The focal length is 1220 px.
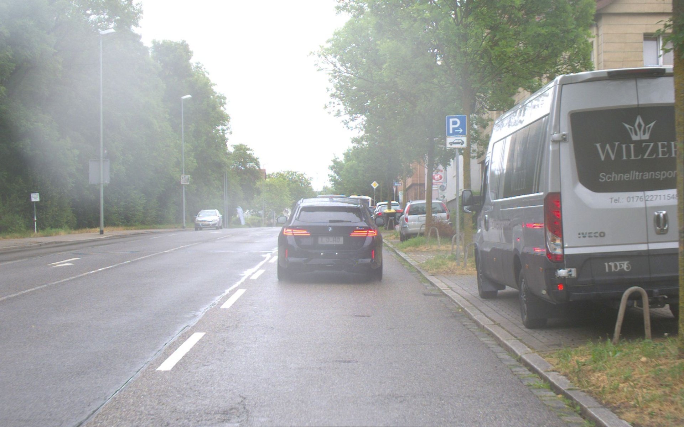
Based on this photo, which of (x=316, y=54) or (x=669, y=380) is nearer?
(x=669, y=380)

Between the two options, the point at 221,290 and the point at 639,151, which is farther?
the point at 221,290

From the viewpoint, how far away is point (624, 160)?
11798mm

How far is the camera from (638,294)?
11342 mm

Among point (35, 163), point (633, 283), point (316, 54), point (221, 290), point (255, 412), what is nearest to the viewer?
point (255, 412)

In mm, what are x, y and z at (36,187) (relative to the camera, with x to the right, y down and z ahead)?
(-15606, -1109, 62775)

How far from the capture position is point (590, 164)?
11836 mm

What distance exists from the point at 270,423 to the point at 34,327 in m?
6.26

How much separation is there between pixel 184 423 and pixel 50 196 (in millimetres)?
56105

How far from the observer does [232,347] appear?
39.8ft

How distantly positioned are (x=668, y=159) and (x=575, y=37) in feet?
46.0

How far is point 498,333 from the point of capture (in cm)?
1378

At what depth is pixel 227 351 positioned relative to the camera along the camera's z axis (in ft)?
39.3

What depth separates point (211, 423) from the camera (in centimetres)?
829

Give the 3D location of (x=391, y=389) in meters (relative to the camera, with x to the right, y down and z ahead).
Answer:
(0.42, 1.45, 9.86)

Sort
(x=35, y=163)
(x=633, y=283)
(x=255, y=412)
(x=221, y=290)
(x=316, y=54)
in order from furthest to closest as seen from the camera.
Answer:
1. (x=35, y=163)
2. (x=316, y=54)
3. (x=221, y=290)
4. (x=633, y=283)
5. (x=255, y=412)

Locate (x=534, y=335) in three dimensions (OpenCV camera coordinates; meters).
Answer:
(1.90, 1.22, 11.91)

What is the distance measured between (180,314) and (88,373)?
514 cm

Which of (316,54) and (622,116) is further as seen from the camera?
(316,54)

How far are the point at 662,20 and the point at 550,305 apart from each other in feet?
81.3

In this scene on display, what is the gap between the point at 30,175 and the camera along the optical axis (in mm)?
68296

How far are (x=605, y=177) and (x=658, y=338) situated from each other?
1631mm

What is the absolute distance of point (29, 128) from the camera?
6451 cm
